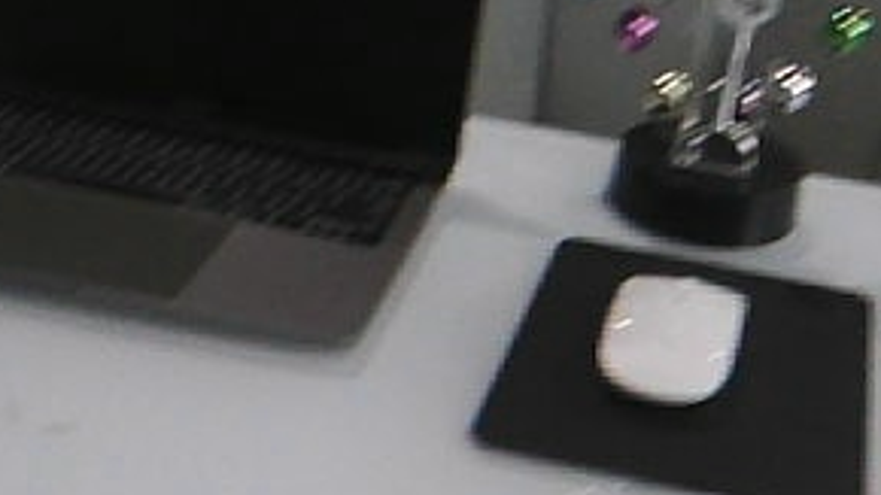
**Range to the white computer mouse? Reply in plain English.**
That's 0.653 m.

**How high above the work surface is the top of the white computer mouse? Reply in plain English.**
It reaches 0.027 m.

